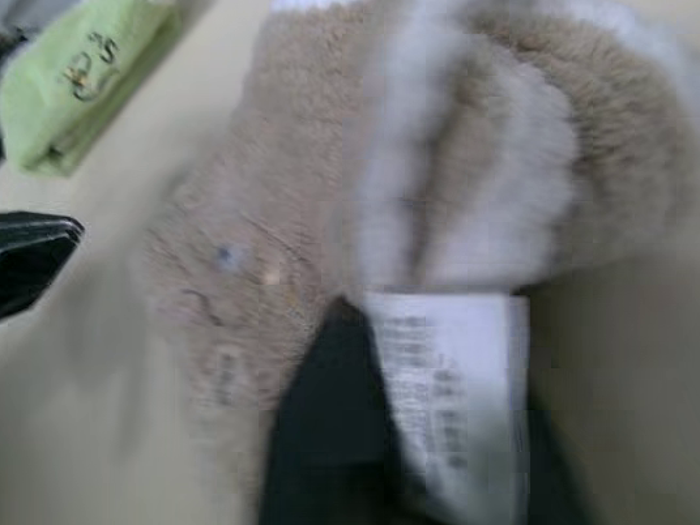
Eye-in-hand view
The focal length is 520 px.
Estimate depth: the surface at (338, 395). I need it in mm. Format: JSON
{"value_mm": 64}
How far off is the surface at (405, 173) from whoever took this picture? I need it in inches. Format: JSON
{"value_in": 2.8}
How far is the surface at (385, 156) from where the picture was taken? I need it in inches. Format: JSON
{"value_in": 2.8}
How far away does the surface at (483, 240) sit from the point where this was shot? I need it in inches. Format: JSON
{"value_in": 2.6}
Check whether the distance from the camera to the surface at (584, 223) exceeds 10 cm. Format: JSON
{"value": false}
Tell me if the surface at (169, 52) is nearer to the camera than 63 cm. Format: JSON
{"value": true}
